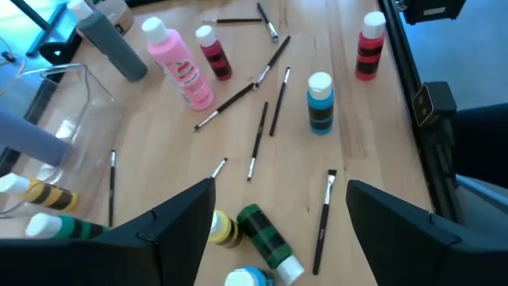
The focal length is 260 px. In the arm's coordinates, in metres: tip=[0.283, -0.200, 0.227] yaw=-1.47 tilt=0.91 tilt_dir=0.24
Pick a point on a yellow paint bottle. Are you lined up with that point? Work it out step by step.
Yellow paint bottle: at (226, 234)
Going straight down, the gripper lands at: (301, 262)
Error right in the image ≈ -0.076 m
Error up in the image ≈ 0.022 m
Image right, in the arm's axes = (cos(yaw), sin(yaw)) = (cos(-1.47), sin(-1.47)) = (0.101, -0.995)
Image up, in the arm's axes = (-sin(yaw), cos(yaw)) = (0.995, 0.101)
Move = error right · image right + error up · image up = -0.076 · (0.101, -0.995) + 0.022 · (0.995, 0.101) = (0.014, 0.078) m
Goal = tip + move = (0.283, -0.200) + (0.014, 0.078) = (0.297, -0.122) m
Length of the move = √(0.014² + 0.078²) = 0.079 m
Lined up (within 0.02 m)? 0.079 ≥ 0.02, so no
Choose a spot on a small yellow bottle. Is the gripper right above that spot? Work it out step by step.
Small yellow bottle: at (32, 191)
Going straight down, the gripper lands at: (301, 262)
Error right in the image ≈ -0.366 m
Error up in the image ≈ 0.093 m
Image right, in the arm's axes = (cos(yaw), sin(yaw)) = (cos(-1.47), sin(-1.47)) = (0.101, -0.995)
Image up, in the arm's axes = (-sin(yaw), cos(yaw)) = (0.995, 0.101)
Move = error right · image right + error up · image up = -0.366 · (0.101, -0.995) + 0.093 · (0.995, 0.101) = (0.056, 0.374) m
Goal = tip + move = (0.283, -0.200) + (0.056, 0.374) = (0.339, 0.174) m
Length of the move = √(0.056² + 0.374²) = 0.378 m
Lined up (within 0.02 m)? 0.378 ≥ 0.02, so no
